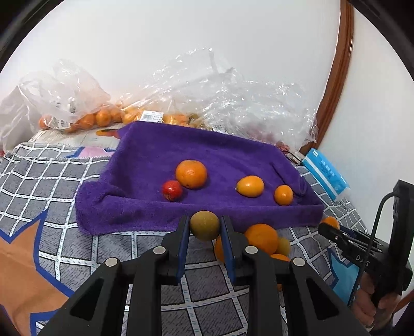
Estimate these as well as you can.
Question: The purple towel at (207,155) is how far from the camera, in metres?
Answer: I'd say 0.300 m.

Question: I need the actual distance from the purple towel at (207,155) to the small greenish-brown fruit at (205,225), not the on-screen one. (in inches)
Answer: That's roughly 8.1 in.

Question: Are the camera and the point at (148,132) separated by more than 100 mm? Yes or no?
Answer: yes

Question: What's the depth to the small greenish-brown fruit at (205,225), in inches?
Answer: Its depth is about 4.3 in.

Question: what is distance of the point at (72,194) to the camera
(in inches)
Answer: It's roughly 5.7 in from the lens.

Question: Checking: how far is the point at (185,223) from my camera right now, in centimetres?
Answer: It's about 10.5 cm away.

